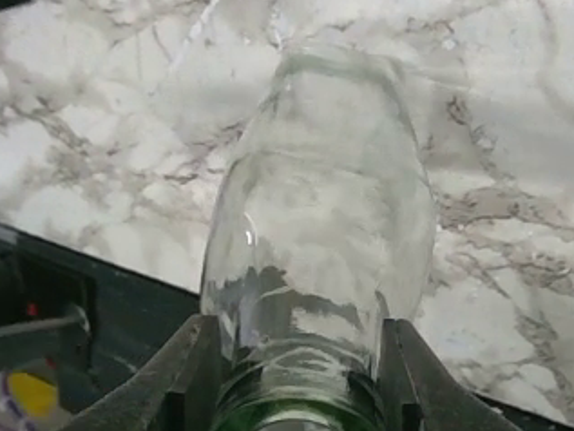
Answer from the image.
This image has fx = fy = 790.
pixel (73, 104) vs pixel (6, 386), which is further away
Pixel (6, 386)
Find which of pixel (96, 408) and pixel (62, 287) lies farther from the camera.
Pixel (62, 287)
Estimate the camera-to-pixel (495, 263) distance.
About 33.2 centimetres
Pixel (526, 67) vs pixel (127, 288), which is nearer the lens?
Pixel (526, 67)
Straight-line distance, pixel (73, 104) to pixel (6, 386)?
About 26.5 centimetres
